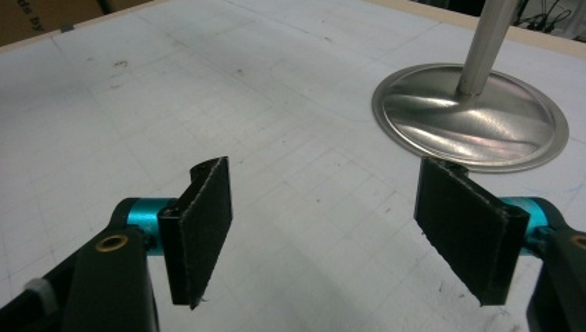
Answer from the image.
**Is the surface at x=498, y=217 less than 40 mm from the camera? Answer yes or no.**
no

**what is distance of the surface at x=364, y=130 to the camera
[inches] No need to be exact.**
10

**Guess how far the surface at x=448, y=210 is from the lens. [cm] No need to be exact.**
9

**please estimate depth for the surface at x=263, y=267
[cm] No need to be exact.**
17

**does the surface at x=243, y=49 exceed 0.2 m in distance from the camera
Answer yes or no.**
yes

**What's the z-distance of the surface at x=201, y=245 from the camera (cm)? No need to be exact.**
8

